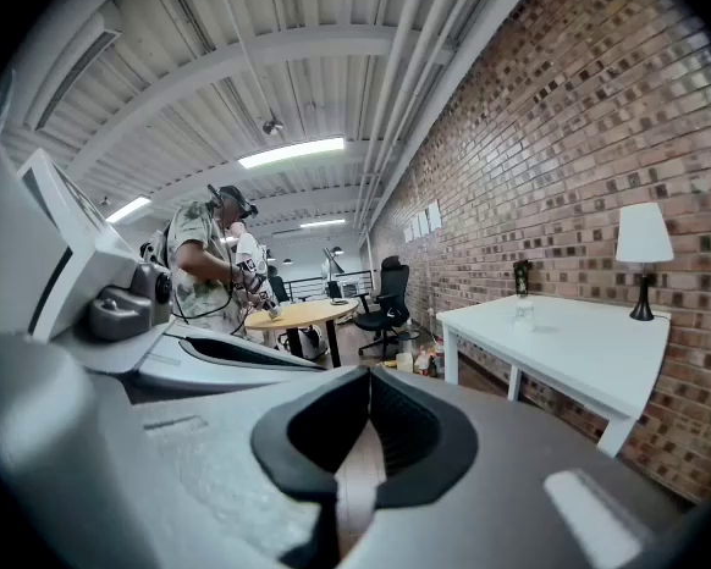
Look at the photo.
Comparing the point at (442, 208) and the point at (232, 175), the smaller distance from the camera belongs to the point at (442, 208).
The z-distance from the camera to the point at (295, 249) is 5.06 meters.
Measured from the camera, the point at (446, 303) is 1.87 meters away.
